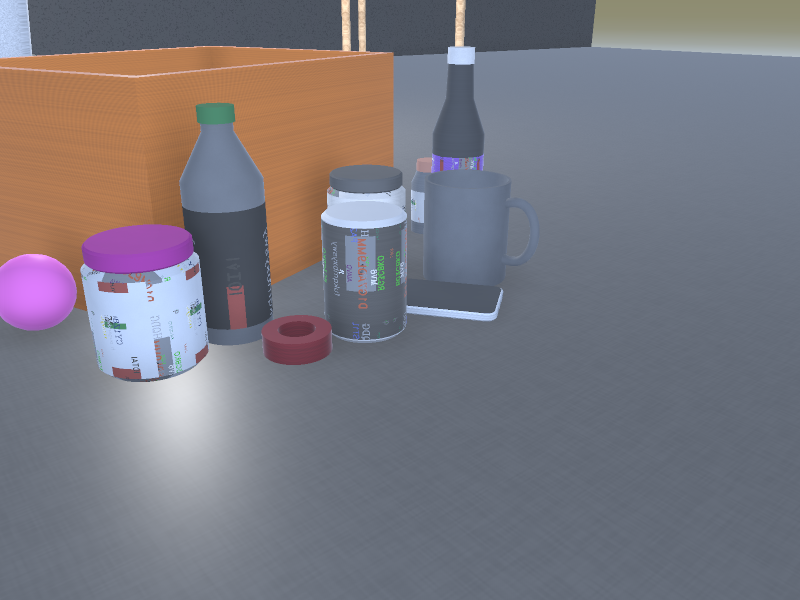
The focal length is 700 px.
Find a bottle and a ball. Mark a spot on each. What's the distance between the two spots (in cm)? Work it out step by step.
Bottle: at (228, 229), depth ≈ 57.1 cm
Ball: at (35, 292), depth ≈ 59.9 cm
Offset across the image ≈ 17.9 cm
Depth offset = 59.9 − 57.1 = 2.8 cm
Total distance = √(offset across the image² + depth offset²) = √(17.9² + 2.8²) = 18.1 cm
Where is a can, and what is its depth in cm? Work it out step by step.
Pixel: (365, 270)
Edges: (364, 201), (364, 342)
Span in the image = 342 − 201 = 141 px
Physical span ≈ 12.3 cm
Depth = focal length × physical span ÷ span in the image = 700 × 12.3 ÷ 141 = 61.1 cm
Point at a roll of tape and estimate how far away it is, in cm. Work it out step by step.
Pixel: (297, 346)
Edges: (262, 340), (331, 340)
Span in the image = 331 − 262 = 69 px
Physical span ≈ 5.6 cm
Depth = focal length × physical span ÷ span in the image = 700 × 5.6 ÷ 69 = 56.8 cm
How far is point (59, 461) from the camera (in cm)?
45.3
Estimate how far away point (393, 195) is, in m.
0.74
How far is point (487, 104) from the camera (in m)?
2.15
